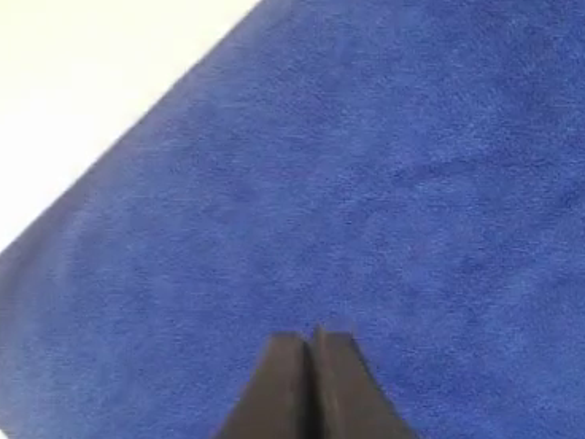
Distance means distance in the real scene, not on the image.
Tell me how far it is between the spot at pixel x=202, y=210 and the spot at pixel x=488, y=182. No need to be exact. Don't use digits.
one hundred thirty-seven millimetres
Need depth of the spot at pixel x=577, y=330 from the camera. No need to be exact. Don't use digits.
three hundred twenty-two millimetres
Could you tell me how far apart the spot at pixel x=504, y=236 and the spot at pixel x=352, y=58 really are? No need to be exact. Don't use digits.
one hundred thirteen millimetres
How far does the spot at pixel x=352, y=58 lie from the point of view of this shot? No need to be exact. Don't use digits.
three hundred seventy-seven millimetres
